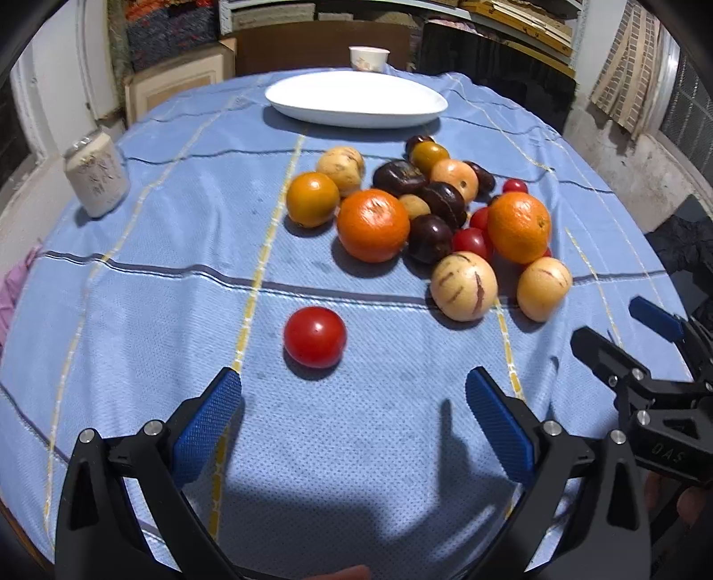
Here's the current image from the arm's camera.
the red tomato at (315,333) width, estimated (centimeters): 2.9
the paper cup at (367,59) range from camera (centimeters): 36.0
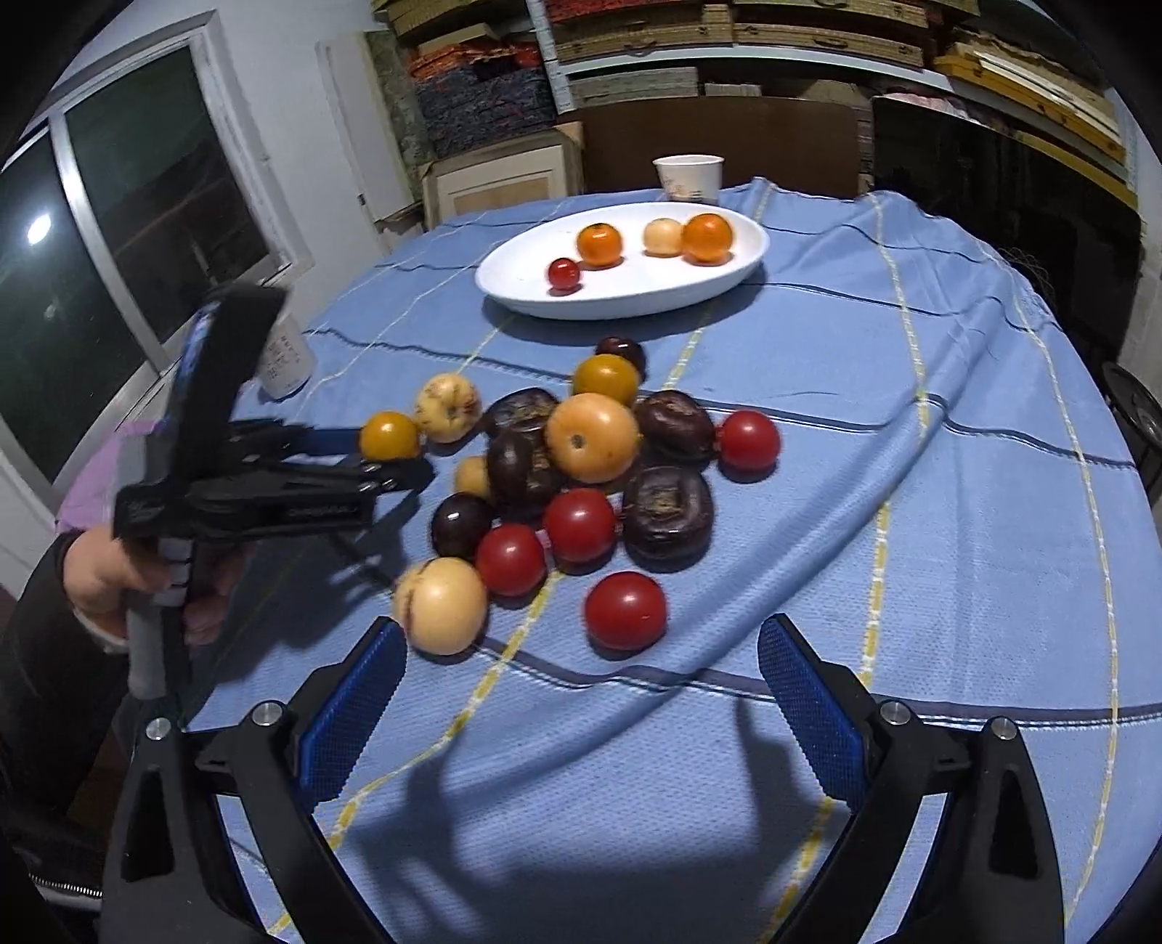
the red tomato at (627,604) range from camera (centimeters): 15.1
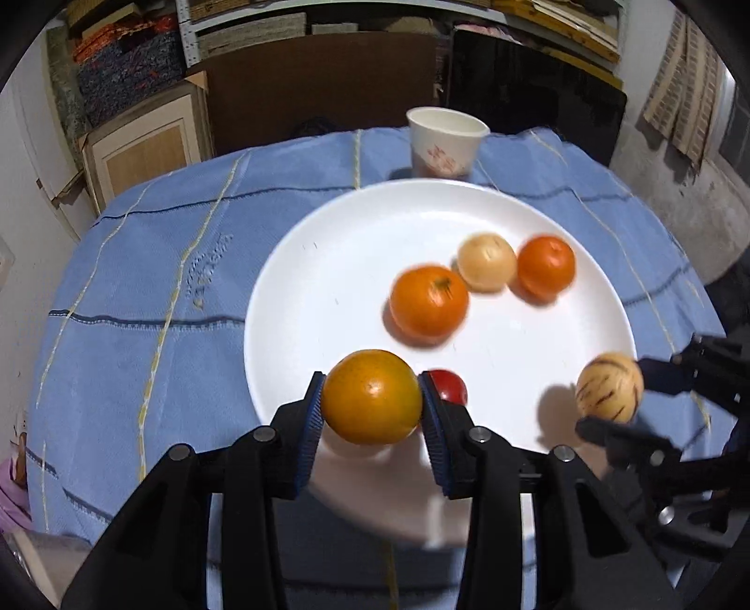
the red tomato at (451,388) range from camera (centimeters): 13.1
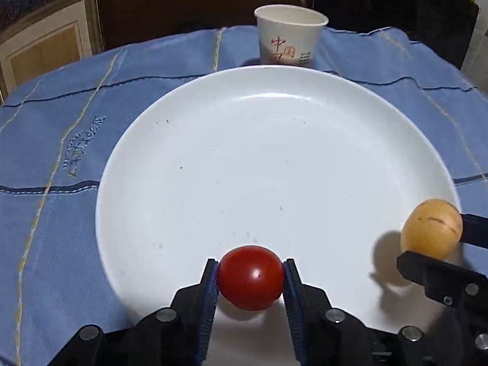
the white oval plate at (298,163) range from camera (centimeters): 19.8
